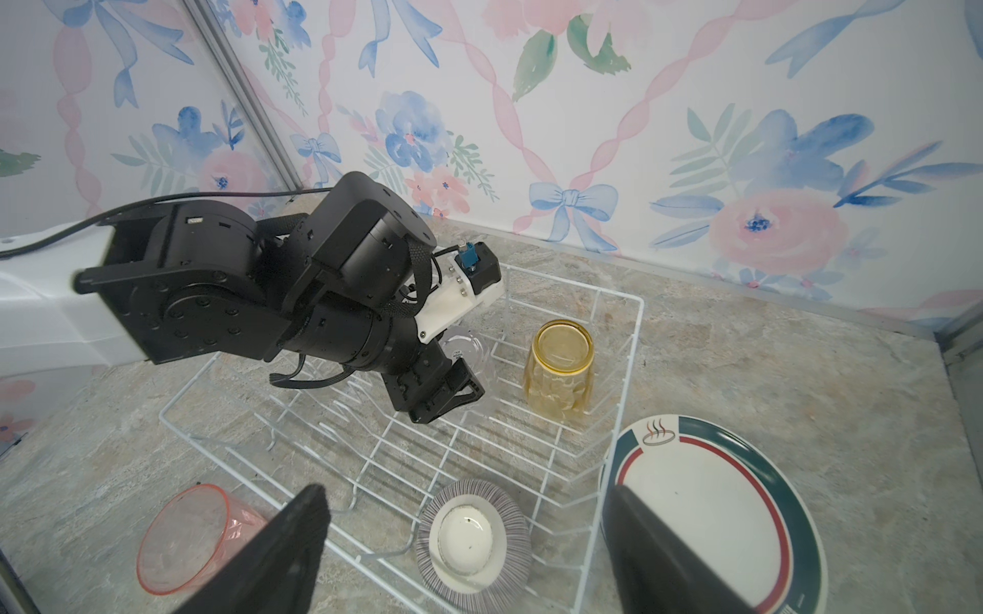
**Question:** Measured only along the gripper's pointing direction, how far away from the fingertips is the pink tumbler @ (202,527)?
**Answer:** ~14.4 centimetres

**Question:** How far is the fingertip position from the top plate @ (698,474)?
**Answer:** ~36.6 centimetres

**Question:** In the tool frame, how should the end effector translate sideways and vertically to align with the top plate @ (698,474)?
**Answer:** 24.0 centimetres right and 21.2 centimetres down

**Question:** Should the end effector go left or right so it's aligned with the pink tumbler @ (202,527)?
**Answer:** left

